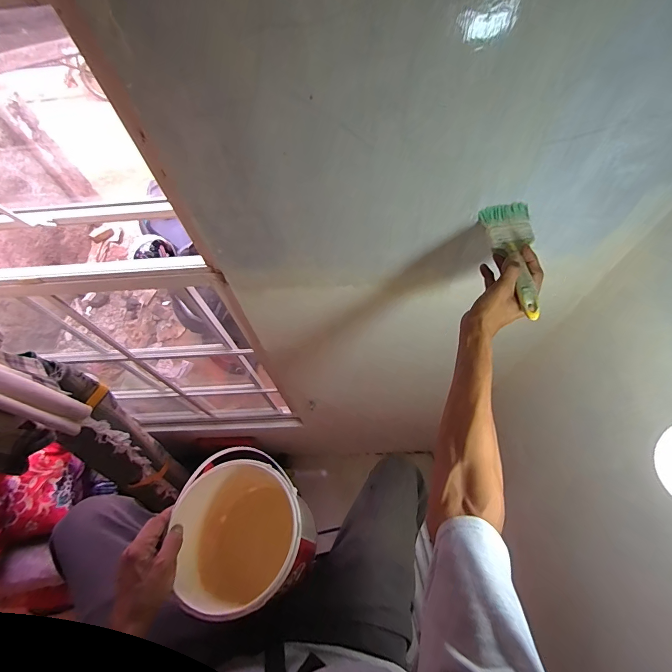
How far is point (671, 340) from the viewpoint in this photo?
22.32 inches

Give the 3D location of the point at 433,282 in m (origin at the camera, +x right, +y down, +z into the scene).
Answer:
(0.201, -0.109, 0.716)

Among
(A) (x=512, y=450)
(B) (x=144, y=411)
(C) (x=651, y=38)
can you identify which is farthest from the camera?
(B) (x=144, y=411)

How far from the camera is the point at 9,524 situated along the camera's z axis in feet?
5.077

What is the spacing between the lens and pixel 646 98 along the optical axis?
1.346 feet

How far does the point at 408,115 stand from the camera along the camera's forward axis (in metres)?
0.417

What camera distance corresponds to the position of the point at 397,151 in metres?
0.455

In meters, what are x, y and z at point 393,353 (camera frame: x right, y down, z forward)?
(0.192, 0.057, 1.166)

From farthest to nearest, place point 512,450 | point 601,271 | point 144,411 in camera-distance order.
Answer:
point 144,411, point 512,450, point 601,271

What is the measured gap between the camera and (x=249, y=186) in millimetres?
501

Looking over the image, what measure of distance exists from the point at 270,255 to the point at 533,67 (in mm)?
436

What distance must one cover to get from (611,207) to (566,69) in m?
0.271

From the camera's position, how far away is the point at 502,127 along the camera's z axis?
430mm

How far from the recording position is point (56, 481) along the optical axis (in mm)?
1670

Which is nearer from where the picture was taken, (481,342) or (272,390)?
(481,342)

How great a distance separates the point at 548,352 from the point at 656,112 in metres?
0.556

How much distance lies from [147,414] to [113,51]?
69.13 inches

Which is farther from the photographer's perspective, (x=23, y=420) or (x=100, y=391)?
(x=100, y=391)

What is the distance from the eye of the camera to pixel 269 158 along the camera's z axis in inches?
18.31

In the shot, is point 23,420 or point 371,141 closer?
point 371,141

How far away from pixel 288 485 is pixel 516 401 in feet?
2.349

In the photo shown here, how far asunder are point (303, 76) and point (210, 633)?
2.341 feet

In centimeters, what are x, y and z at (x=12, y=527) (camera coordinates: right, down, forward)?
(-143.8, 85.0, 155.3)
